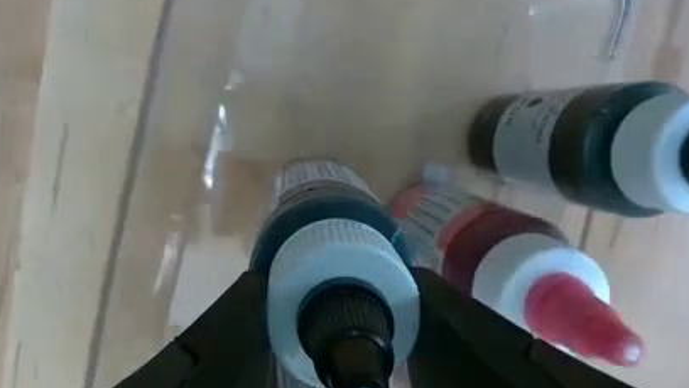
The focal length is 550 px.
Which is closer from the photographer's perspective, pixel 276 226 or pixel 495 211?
pixel 276 226

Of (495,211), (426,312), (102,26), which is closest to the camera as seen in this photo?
(426,312)

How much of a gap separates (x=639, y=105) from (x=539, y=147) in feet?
0.10

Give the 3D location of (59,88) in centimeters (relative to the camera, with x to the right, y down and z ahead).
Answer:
(-10.6, -3.9, 19.5)

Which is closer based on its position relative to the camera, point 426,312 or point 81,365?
point 426,312

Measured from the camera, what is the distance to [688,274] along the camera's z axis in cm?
24.2

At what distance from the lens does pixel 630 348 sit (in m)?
0.10

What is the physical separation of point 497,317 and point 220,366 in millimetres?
42

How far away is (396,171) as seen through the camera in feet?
0.71

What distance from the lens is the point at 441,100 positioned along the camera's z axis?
0.22m

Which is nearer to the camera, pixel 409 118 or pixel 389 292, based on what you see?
pixel 389 292

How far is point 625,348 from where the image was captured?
10.2cm

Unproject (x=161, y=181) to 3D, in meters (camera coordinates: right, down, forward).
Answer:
(-0.070, -0.005, 0.205)

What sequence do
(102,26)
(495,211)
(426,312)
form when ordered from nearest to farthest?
1. (426,312)
2. (495,211)
3. (102,26)

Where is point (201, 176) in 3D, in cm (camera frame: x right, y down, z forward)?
(-5.5, -0.7, 20.7)

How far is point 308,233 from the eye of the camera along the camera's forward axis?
0.10 meters

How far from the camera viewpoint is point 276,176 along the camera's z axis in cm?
21.0

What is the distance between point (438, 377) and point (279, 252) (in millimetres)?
35

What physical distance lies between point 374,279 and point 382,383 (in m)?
0.02

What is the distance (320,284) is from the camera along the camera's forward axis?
0.09 m

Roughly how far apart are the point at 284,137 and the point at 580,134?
0.10 m

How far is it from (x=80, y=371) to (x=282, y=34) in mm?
155

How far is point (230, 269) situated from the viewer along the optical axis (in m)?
0.21
